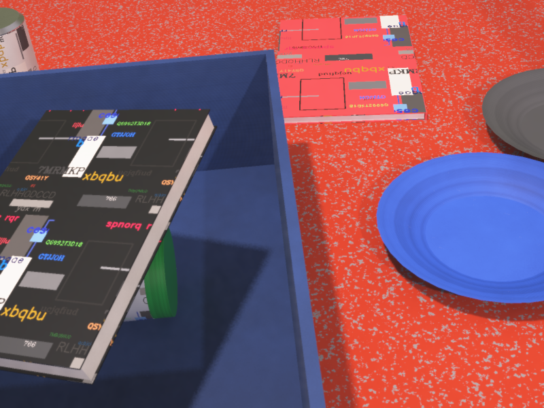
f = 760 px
Which one's nearer, the spot at pixel <101, 258> or the book at pixel <349, 71>? the spot at pixel <101, 258>
What's the z-distance of the spot at pixel <268, 47> from the camera, in centimetres? ~92.8 cm
30 cm: is the spot at pixel <447, 171> farther than that from the camera? yep
